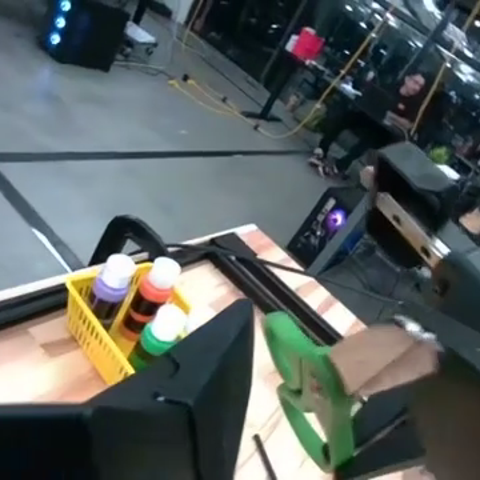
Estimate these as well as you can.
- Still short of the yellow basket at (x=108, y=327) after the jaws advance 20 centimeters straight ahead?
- Yes.
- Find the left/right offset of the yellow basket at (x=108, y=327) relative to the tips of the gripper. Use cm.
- About 19.7 centimeters left, I think.
